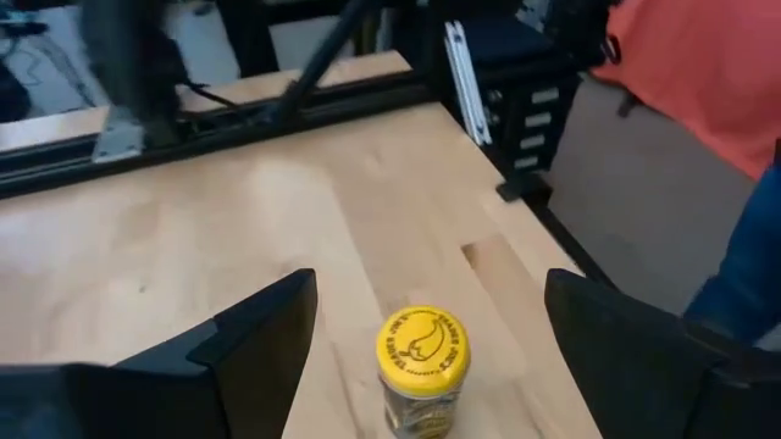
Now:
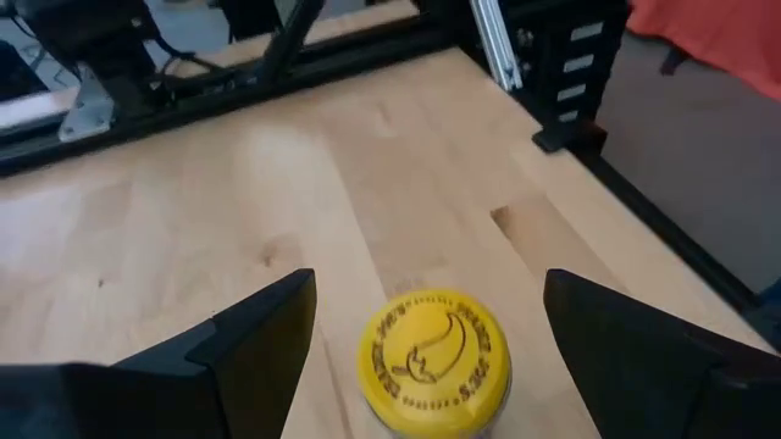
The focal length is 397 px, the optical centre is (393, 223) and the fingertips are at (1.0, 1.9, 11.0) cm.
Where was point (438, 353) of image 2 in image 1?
[427, 343]
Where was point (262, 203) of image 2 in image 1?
[275, 228]
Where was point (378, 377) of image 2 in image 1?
[391, 357]
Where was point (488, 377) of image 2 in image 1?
[457, 358]
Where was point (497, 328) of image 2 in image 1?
[463, 331]
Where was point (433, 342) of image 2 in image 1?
[424, 337]
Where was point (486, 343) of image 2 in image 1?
[456, 339]
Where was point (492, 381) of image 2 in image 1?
[459, 360]
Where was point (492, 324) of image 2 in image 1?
[460, 328]
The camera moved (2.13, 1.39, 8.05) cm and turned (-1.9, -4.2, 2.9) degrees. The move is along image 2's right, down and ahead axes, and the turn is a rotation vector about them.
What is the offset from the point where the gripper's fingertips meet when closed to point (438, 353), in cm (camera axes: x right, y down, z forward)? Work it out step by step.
In image 1: (427, 343)
Lens distortion: small
Without the rotation = (427, 343) rotated by (1.9, 4.2, -2.9) degrees = (462, 327)
Disparity in y = 327 - 353 = -26 px
Pixels from centre = 327 - 223 = 104 px
Depth = (focal length * move down - pixels from centre * move ahead) / disparity = (397 * 1.39 - 104 * 8.05) / (-26) = (551.83 - 837.2) / (-26) = -285.37 / (-26) = 11.0 cm
Right of the camera = (x - centre x) * depth / focal length = (438 - 393) * 11.0 / 397 = 1.2 cm
Down from the camera = (y - centre y) * depth / focal length = (353 - 223) * 11.0 / 397 = 3.6 cm
Offset = (right, down, depth) - fingertips = (1.2, 3.6, 11.0) - (1.0, 1.9, 11.0) = (0.2, 1.7, 0.0) cm
Between the fingers? maybe
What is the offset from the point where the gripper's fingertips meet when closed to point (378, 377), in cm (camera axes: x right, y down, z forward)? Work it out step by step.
In image 1: (391, 357)
Lens distortion: small
Without the rotation = (391, 357) rotated by (1.9, 4.2, -2.9) degrees = (426, 342)
Disparity in x = 426 - 378 = 48 px
Pixels from centre = 426 - 393 = 33 px
Depth = (focal length * move right - pixels from centre * move ahead) / disparity = (397 * 2.13 - 33 * 8.05) / 48 = (845.61 - 265.65) / 48 = 579.96 / 48 = 12.1 cm
Right of the camera = (x - centre x) * depth / focal length = (378 - 393) * 12.1 / 397 = -0.5 cm
Down from the camera = (y - centre y) * depth / focal length = (377 - 223) * 12.1 / 397 = 4.7 cm
Offset = (right, down, depth) - fingertips = (-0.5, 4.7, 12.1) - (1.0, 1.9, 11.0) = (-1.5, 2.8, 1.1) cm
Between the fingers? no
